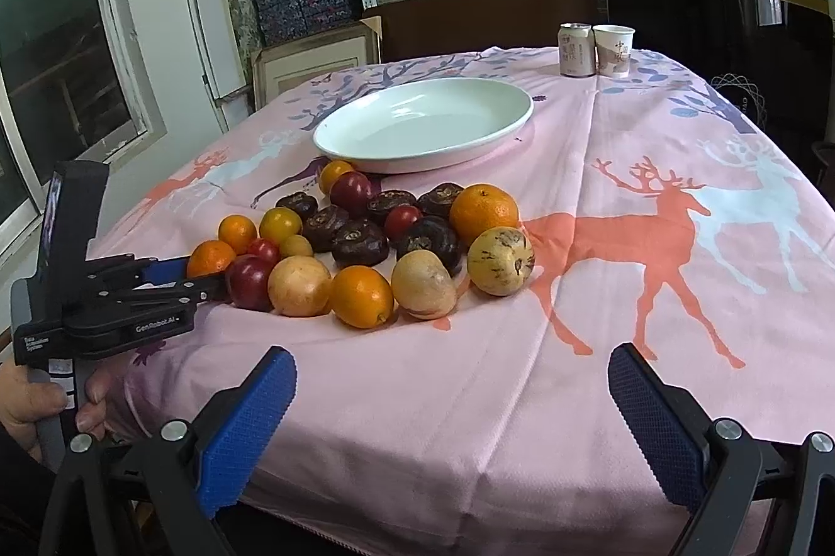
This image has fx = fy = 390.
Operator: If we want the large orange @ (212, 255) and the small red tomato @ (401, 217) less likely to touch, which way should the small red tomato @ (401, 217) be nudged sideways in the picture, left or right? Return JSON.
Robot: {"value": "right"}
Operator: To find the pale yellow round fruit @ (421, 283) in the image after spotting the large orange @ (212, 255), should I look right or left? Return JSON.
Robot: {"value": "right"}
